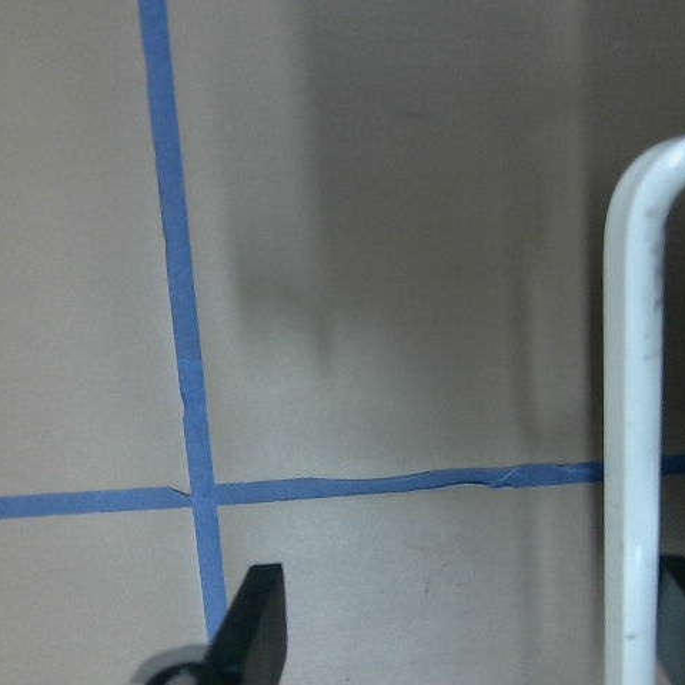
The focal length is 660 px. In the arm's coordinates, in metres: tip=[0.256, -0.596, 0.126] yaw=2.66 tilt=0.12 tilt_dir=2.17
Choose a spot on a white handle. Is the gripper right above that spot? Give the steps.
White handle: at (650, 186)
Going straight down, the gripper lands at: (409, 424)
Offset right in the image ~ 0.032 m
Offset up in the image ~ 0.091 m
Image right, in the arm's axes = (cos(yaw), sin(yaw)) = (cos(2.66), sin(2.66)) = (-0.886, 0.463)
Image up, in the arm's axes = (-sin(yaw), cos(yaw)) = (-0.463, -0.886)
Move = offset right * image right + offset up * image up = 0.032 * (-0.886, 0.463) + 0.091 * (-0.463, -0.886) = (-0.070, -0.066) m
New position = tip + move = (0.256, -0.596) + (-0.070, -0.066) = (0.186, -0.662) m
Length of the move = sqrt((-0.070)**2 + (-0.066)**2) = 0.096 m
Lined up (within 0.02 m)? 0.096 >= 0.02, so no
